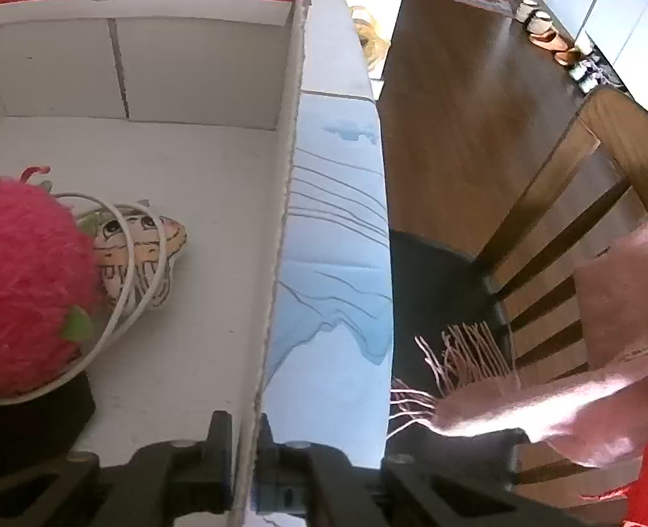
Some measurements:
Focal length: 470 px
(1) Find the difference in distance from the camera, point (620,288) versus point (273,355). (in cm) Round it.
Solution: 19 centimeters
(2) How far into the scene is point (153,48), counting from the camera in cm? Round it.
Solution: 24 centimeters
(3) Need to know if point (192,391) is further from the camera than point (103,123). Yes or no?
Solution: no
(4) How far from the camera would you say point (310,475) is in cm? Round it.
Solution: 8 centimeters
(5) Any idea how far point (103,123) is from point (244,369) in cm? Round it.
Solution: 19 centimeters
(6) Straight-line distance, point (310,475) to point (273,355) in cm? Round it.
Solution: 14 centimeters
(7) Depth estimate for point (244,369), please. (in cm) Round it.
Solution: 22 centimeters
